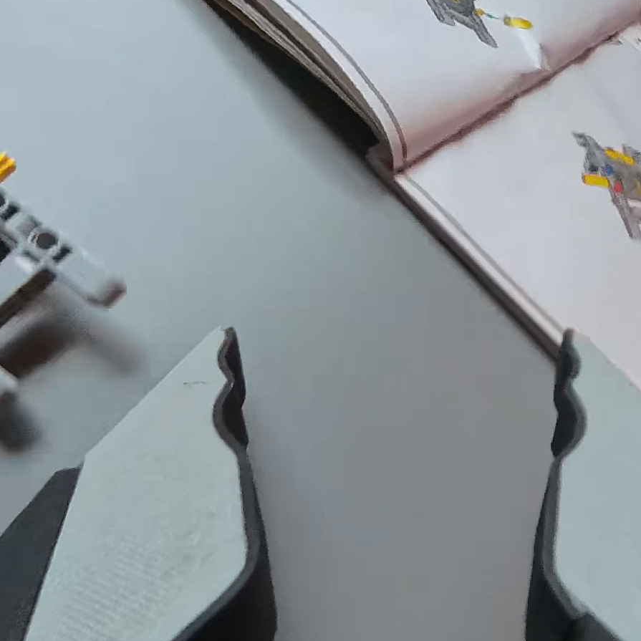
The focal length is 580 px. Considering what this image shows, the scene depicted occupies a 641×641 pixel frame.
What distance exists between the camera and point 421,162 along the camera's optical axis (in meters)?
0.214

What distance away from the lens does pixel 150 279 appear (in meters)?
0.174

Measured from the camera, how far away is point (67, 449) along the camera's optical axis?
148 millimetres

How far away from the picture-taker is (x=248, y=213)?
191 mm

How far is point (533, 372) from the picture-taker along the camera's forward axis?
0.188 metres

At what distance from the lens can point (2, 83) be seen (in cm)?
19.2

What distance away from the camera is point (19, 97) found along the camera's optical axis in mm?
191

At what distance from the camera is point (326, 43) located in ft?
0.668

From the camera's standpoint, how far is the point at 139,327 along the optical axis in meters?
0.166

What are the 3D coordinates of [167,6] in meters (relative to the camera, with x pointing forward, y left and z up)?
(0.222, 0.049, 0.105)
